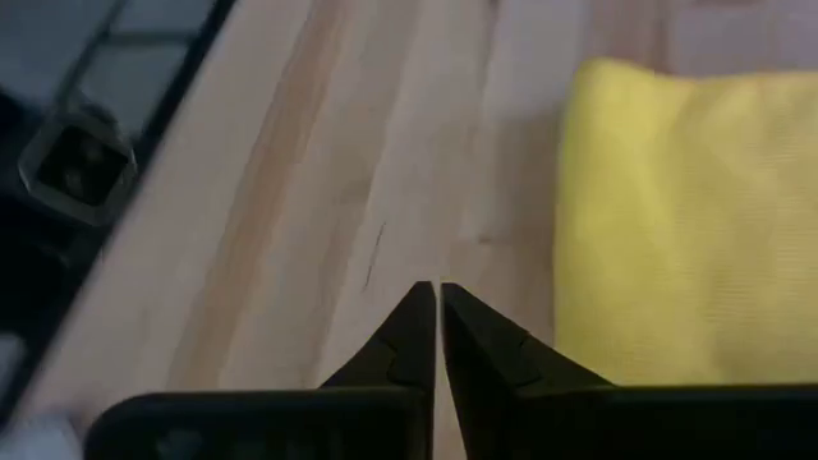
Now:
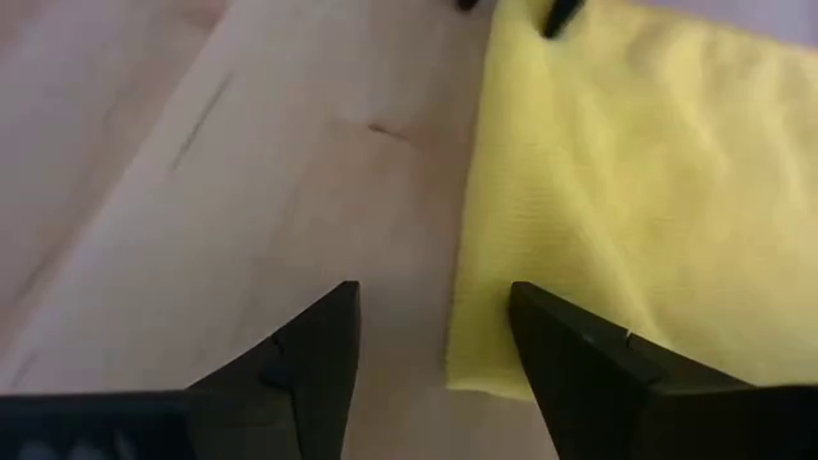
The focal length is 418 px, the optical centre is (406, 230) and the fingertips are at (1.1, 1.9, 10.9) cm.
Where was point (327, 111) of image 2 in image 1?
[451, 232]
